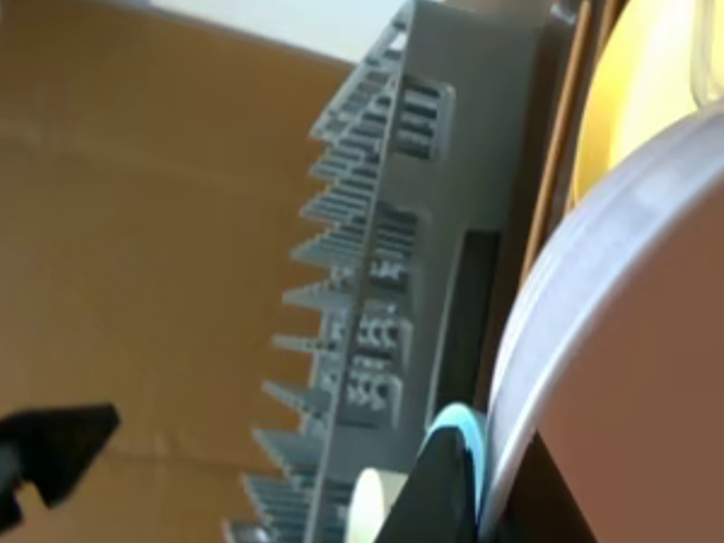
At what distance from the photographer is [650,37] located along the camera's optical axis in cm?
38.0

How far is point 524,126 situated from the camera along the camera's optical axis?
0.57 meters

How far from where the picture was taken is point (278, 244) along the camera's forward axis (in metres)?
1.17

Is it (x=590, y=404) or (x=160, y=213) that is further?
(x=160, y=213)

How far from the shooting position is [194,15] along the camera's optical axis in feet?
3.77

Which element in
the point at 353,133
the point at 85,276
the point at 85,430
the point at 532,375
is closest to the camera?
the point at 532,375

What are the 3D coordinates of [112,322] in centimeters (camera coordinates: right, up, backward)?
(-33.3, -6.6, -112.5)

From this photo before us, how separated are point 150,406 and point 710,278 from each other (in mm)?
1097

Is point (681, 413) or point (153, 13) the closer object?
point (681, 413)

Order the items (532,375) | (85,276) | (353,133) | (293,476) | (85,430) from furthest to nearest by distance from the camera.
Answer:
(85,276) > (293,476) > (353,133) > (85,430) > (532,375)

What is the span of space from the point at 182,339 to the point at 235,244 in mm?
148

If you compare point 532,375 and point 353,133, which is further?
point 353,133

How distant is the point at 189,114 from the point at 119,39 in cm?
13.9

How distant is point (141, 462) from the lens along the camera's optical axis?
3.723 feet

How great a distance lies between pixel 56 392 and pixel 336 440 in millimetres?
690

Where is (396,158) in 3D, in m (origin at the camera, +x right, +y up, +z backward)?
(0.026, 0.082, -0.562)

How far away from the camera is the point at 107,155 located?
3.685ft

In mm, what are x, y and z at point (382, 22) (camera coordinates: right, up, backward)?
(28, 331, -1028)

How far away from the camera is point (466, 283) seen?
22.17 inches

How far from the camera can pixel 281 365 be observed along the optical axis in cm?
117.2

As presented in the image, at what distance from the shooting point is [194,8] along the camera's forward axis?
1.12m

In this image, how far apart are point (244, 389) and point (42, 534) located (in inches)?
12.07

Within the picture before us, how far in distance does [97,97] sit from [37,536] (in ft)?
1.92
